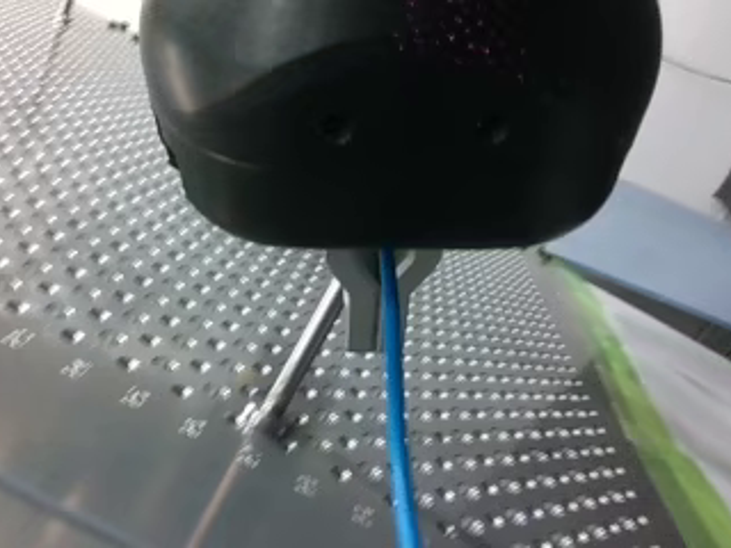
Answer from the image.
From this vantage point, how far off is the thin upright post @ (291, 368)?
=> 228mm
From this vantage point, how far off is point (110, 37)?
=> 714mm
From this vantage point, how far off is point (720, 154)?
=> 1437mm
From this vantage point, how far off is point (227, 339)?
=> 273mm
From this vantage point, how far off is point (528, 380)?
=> 408mm
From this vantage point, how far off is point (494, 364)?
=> 402mm
